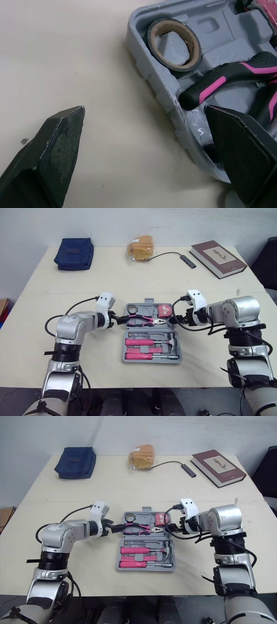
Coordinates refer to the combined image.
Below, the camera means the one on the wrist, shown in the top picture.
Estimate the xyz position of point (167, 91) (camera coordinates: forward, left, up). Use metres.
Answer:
(0.099, -0.017, 0.006)

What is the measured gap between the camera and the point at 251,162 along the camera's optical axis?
0.203ft

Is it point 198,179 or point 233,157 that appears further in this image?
point 198,179

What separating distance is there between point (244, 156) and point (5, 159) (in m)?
0.107

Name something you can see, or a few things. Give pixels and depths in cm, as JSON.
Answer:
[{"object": "tape roll", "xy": [173, 41], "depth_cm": 11.2}]

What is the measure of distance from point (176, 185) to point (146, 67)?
75mm

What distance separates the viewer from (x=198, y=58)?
116 mm

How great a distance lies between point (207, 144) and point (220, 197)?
0.123 feet

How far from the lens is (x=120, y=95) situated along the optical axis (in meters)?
0.108

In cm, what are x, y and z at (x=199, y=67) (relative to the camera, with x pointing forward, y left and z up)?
(12.1, -4.4, 2.6)

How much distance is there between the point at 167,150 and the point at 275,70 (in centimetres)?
10.5

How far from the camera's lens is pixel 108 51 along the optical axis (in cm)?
11.2

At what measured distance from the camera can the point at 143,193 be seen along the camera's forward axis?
9.6 cm

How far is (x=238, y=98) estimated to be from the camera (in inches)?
5.03

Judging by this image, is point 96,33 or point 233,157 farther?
point 96,33

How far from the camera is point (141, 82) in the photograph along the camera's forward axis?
114 mm

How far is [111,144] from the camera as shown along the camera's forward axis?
98 millimetres
